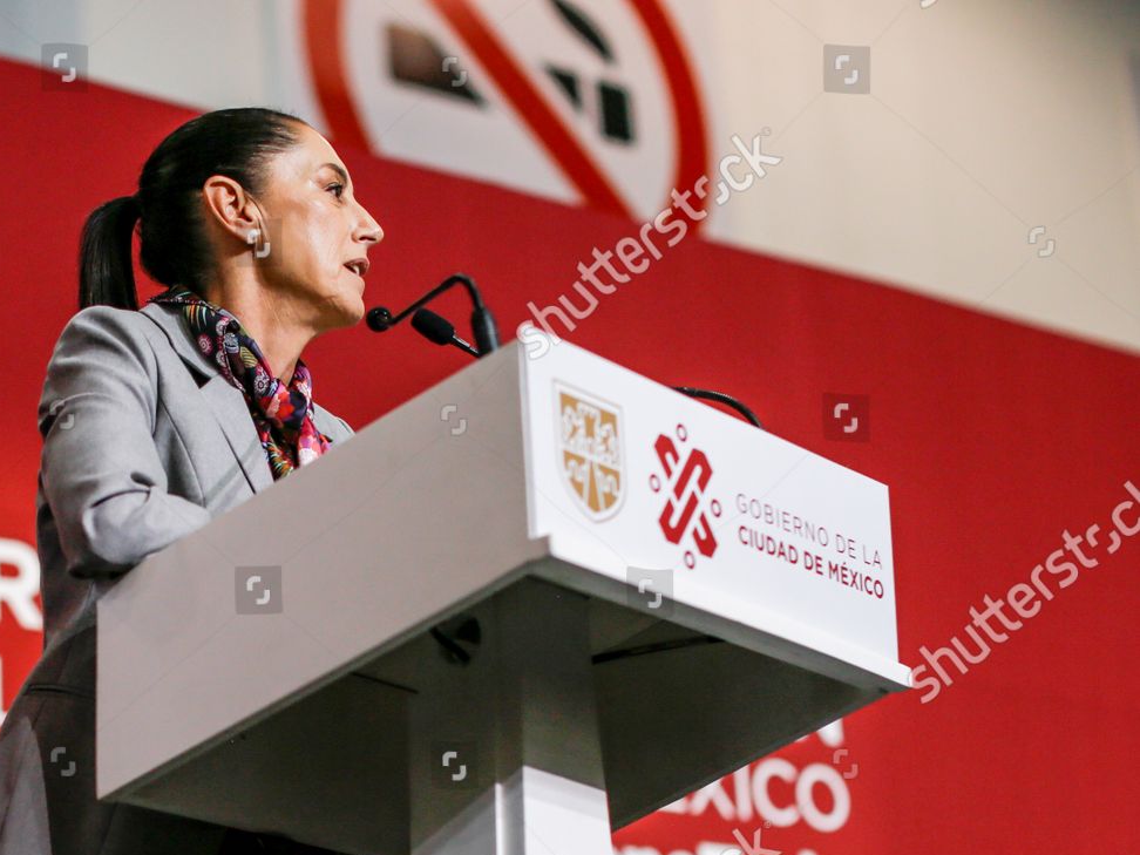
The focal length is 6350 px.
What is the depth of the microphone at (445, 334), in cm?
582.3
